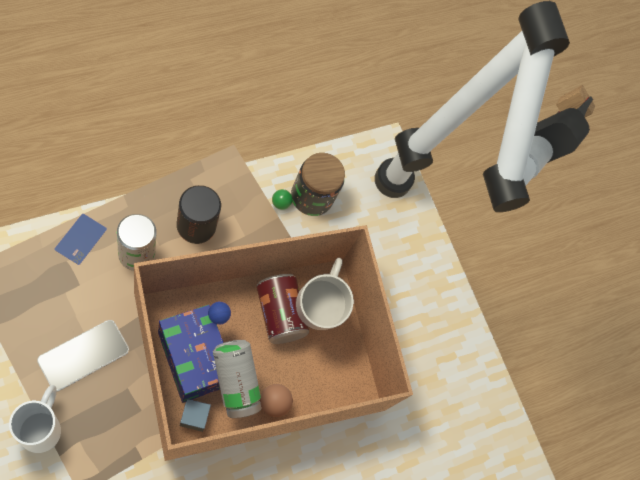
narrower than 0.4 feet, the can at pixel 198,214?
A) No
B) Yes
B
The box at pixel 191,352 — depth?
5 feet.
